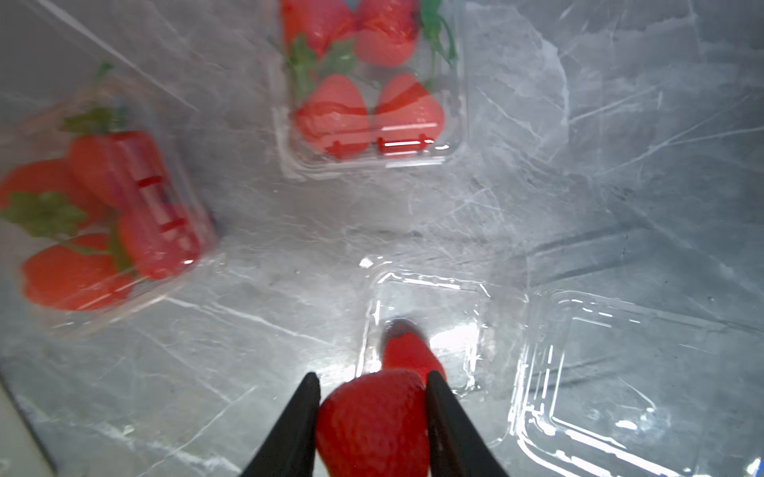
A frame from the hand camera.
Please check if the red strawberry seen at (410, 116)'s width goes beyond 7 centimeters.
nope
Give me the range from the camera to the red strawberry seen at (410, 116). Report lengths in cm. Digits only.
14.2
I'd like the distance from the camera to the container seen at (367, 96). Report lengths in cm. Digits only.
14.0
